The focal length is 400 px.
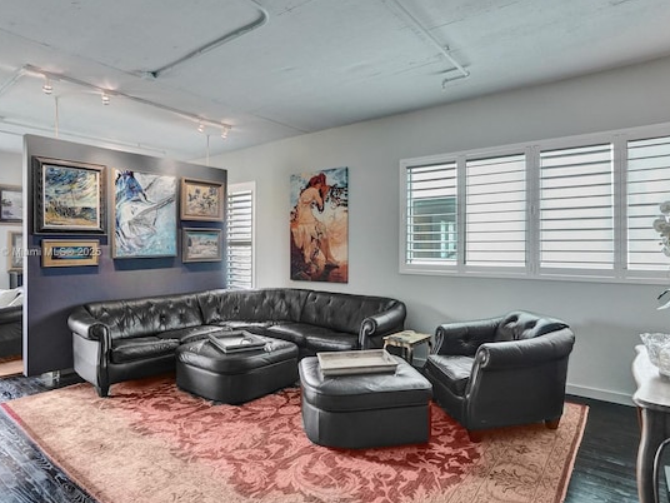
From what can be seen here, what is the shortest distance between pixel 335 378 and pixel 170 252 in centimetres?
341

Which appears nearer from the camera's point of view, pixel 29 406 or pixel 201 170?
pixel 29 406

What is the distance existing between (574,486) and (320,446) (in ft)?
5.22

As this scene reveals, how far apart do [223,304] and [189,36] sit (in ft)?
10.8

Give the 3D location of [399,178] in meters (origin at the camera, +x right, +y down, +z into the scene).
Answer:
(0.79, -0.89, 4.82)

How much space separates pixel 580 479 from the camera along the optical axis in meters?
2.39

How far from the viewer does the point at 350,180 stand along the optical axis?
526 cm

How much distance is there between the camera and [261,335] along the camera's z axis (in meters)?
4.58

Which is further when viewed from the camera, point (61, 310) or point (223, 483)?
point (61, 310)

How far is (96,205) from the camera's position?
15.1 ft

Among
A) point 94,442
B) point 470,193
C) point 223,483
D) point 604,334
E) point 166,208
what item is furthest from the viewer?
point 166,208

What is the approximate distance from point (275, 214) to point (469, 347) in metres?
3.64

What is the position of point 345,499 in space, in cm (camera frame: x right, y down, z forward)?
(6, 137, 219)

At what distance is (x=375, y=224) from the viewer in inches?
198

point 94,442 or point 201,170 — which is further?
point 201,170

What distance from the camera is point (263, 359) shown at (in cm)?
367

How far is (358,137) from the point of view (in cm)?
520

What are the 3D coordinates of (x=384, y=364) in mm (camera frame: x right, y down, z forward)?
(375, 857, 2990)

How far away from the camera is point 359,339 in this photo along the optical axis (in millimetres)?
4161

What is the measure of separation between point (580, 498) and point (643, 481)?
3.30 ft

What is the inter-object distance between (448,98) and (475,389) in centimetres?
305

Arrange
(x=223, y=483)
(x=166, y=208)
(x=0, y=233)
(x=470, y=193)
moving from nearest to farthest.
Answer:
(x=223, y=483) < (x=470, y=193) < (x=166, y=208) < (x=0, y=233)

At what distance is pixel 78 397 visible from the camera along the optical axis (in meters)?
3.79
